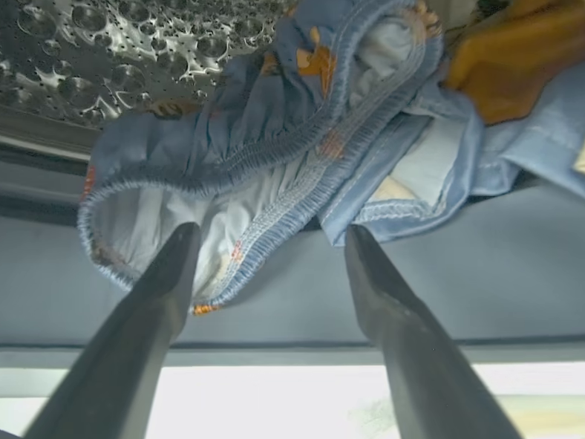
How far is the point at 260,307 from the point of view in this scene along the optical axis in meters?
0.17

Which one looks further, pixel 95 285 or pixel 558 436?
pixel 558 436

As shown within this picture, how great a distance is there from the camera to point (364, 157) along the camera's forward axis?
161mm

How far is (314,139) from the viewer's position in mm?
167

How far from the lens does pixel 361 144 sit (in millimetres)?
160

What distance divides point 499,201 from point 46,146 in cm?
19.7

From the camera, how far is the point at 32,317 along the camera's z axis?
142 millimetres

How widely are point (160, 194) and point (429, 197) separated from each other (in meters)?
0.12

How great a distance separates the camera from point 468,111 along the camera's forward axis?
0.14 m

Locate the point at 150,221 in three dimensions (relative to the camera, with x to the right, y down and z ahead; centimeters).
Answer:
(-6.2, 0.1, 15.8)

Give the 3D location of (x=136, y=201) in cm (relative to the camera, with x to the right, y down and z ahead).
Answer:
(-6.7, -0.7, 15.5)

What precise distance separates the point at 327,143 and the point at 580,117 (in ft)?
0.31

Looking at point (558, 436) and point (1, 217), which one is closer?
point (1, 217)

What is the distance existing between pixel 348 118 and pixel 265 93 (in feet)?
0.14

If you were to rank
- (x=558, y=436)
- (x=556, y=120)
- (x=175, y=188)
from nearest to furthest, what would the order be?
(x=556, y=120) < (x=175, y=188) < (x=558, y=436)

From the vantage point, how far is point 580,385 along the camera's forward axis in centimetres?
17.8

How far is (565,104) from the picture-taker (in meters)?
0.12

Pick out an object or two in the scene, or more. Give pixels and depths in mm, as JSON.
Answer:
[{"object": "clothes", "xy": [272, 119], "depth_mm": 172}]
